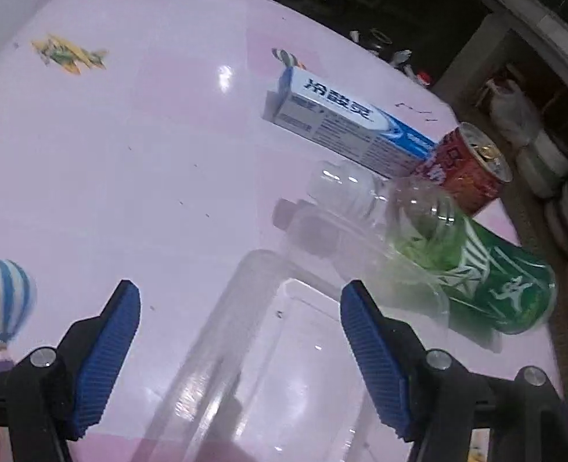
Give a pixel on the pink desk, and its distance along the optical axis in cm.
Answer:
[97, 169], 19.2 cm

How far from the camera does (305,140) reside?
11.89 inches

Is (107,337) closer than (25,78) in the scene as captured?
Yes

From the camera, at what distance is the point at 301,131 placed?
298 millimetres

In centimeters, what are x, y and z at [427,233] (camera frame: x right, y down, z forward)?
(9.1, 0.3, 21.3)

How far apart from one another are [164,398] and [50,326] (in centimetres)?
6.3

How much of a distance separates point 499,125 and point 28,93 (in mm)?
1192

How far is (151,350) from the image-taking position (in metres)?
0.158

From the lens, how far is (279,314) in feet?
0.663

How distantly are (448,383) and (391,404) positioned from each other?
15 mm

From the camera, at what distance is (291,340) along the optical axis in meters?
0.197

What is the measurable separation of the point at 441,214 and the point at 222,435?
0.179 meters

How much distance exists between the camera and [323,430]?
0.574 ft

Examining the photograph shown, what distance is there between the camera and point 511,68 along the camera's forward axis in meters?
0.893

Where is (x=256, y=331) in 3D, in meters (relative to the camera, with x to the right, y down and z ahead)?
(-0.014, 0.055, 0.190)

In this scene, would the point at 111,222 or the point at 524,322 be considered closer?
the point at 111,222

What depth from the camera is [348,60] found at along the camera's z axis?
447mm

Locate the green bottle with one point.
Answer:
[492, 286]

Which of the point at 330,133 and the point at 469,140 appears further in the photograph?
the point at 330,133
